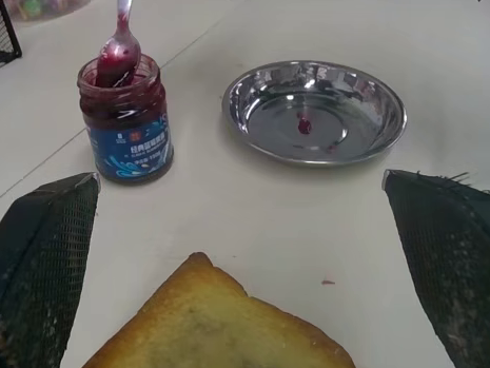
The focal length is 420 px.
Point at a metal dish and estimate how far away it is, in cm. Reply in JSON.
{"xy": [306, 113], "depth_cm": 35.5}
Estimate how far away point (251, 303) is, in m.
0.207
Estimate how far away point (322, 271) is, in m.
0.240
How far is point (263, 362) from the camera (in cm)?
18.4
